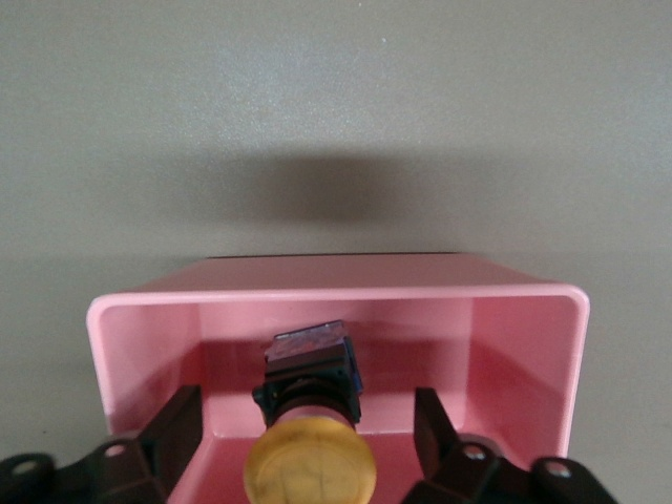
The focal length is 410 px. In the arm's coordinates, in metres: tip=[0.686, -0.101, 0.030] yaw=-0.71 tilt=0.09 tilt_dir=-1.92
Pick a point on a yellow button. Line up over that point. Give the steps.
Yellow button: at (309, 459)
Going straight down, the gripper lands at: (311, 401)
Gap right in the image: about 0.001 m
Gap up in the image: about 0.013 m, after correcting for the viewing angle (in raw pixels, the point is below the landing spot)
Image right, in the arm's axes = (cos(yaw), sin(yaw)) = (cos(-0.71), sin(-0.71)) = (0.758, -0.652)
Image up, in the arm's axes = (-sin(yaw), cos(yaw)) = (0.652, 0.758)
Move = gap right * image right + gap up * image up = 0.001 * (0.758, -0.652) + 0.013 * (0.652, 0.758) = (0.009, 0.009) m
New position = tip + move = (0.686, -0.101) + (0.009, 0.009) = (0.695, -0.092) m
Length of the move = sqrt(0.009^2 + 0.009^2) = 0.013 m
Lined up to begin with (within 0.02 m)? 0.013 < 0.02, so yes
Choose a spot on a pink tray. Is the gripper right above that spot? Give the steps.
Pink tray: at (475, 330)
Going straight down, the gripper lands at: (311, 401)
Gap right in the image: about 0.077 m
Gap up in the image: about 0.016 m
Image right, in the arm's axes = (cos(yaw), sin(yaw)) = (cos(-0.71), sin(-0.71)) = (0.758, -0.652)
Image up, in the arm's axes = (-sin(yaw), cos(yaw)) = (0.652, 0.758)
Move = gap right * image right + gap up * image up = 0.077 * (0.758, -0.652) + 0.016 * (0.652, 0.758) = (0.069, -0.038) m
New position = tip + move = (0.686, -0.101) + (0.069, -0.038) = (0.755, -0.139) m
Length of the move = sqrt(0.069^2 + (-0.038)^2) = 0.079 m
Lined up (within 0.02 m)? 0.079 >= 0.02, so no
